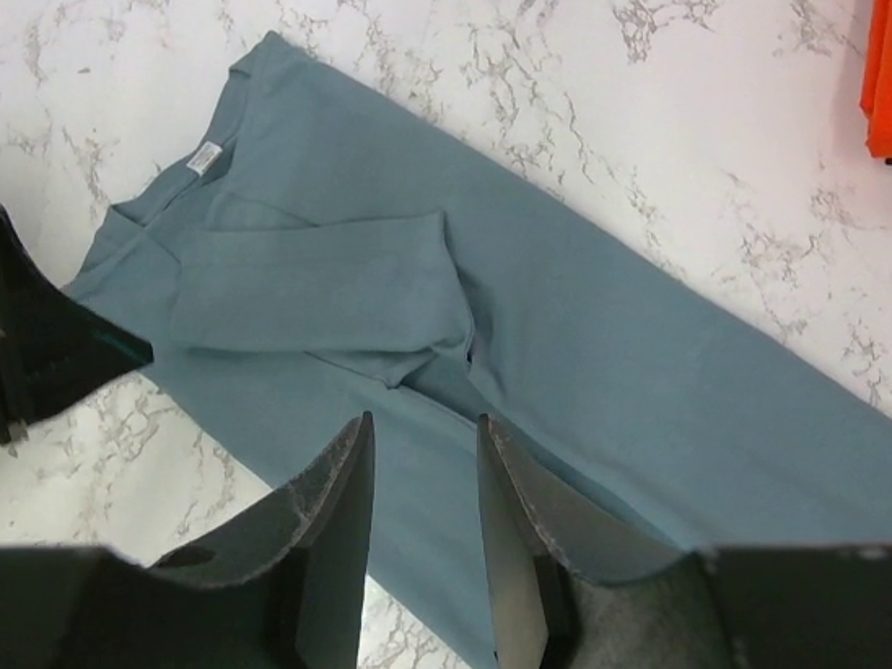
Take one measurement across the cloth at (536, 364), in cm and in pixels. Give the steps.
True size: about 25.4 cm
Opposite edges: (387, 587), (619, 243)
Apparent size = sqrt((619 - 387)^2 + (587 - 243)^2) = 415 px
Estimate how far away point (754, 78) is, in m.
0.40
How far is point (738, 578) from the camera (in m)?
0.03
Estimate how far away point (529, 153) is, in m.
0.42
